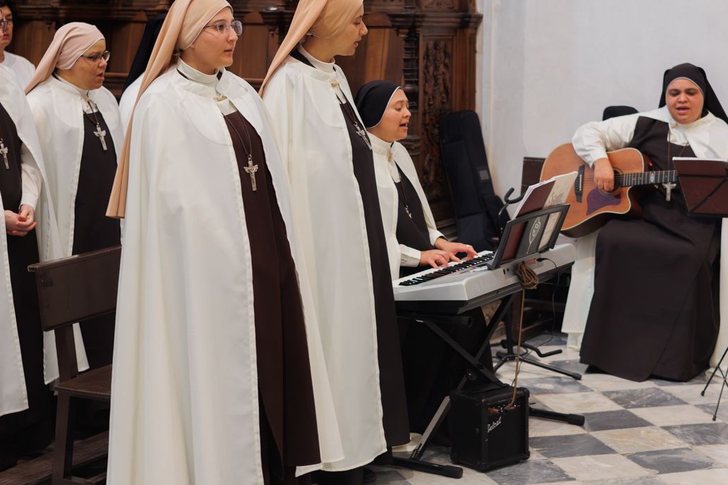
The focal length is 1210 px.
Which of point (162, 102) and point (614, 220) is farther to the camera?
point (614, 220)

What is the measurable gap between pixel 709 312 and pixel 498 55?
8.87 ft

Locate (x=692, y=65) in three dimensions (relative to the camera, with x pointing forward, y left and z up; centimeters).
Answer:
(736, -204, 110)

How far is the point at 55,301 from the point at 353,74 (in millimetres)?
3867

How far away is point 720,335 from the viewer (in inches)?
279

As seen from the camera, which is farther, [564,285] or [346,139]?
[564,285]

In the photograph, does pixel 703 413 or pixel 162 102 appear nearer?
pixel 162 102

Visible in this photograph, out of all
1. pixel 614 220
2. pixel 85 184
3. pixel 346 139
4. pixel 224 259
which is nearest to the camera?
pixel 224 259

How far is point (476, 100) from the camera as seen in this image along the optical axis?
885 centimetres

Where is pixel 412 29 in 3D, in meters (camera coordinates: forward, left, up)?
(7.94, -0.32, 1.41)

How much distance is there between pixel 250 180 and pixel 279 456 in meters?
1.01

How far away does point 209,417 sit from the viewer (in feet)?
13.7

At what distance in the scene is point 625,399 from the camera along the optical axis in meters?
6.59

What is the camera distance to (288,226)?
4436mm

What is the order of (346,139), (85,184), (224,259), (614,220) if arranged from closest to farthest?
(224,259) → (346,139) → (85,184) → (614,220)

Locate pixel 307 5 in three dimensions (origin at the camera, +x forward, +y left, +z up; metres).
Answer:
(4.98, 0.23, 0.98)

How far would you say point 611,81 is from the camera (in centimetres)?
834

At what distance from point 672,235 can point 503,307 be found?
1836 mm

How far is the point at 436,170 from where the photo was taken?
8449 mm

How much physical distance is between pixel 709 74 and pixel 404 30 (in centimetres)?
208

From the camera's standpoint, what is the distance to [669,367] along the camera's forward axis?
690 cm

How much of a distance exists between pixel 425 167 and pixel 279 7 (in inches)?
57.7

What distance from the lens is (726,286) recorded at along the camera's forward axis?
7052 millimetres
